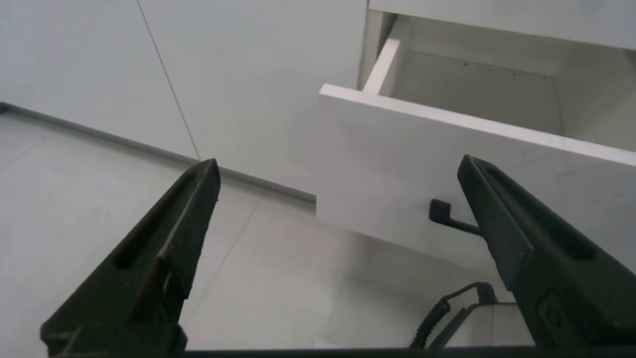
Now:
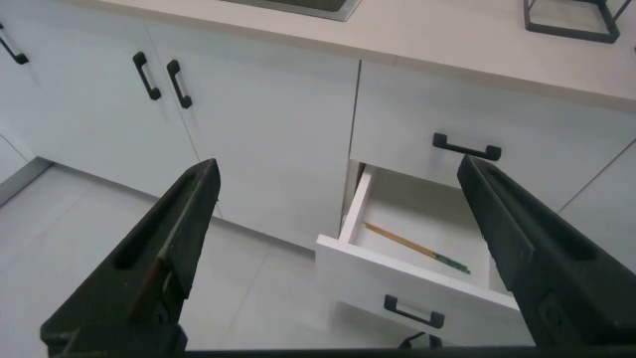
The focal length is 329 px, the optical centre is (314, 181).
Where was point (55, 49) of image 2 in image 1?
out of view
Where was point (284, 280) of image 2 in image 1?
[279, 235]
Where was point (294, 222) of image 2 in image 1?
[289, 148]
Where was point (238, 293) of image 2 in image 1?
[219, 251]
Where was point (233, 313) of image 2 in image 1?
[212, 275]
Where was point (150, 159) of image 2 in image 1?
[102, 70]
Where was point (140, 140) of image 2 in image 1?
[84, 37]
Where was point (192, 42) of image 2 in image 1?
out of view
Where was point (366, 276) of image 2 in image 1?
[398, 159]
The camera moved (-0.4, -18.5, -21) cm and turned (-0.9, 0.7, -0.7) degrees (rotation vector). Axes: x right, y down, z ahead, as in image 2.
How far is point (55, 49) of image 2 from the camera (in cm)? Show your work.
Same point in image 1: out of view, so can't triangulate
Estimated depth ≈ 66.7 cm
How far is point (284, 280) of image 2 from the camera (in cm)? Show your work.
Same point in image 1: (279, 235)
Lens distortion: small
Without the rotation = (279, 235) rotated by (0.9, -0.7, 0.7) degrees = (274, 229)
Shift in y = 229 − 280 = -51 px
Pixels from centre = 229 − 181 = 48 px
Depth = (focal length × move down − pixels from centre × move ahead) / shift = (329 × (-18.5) − 48 × (-21)) / (-51) = (-6086.5 − (-1008)) / (-51) = -5078.5 / (-51) = 99.6 cm
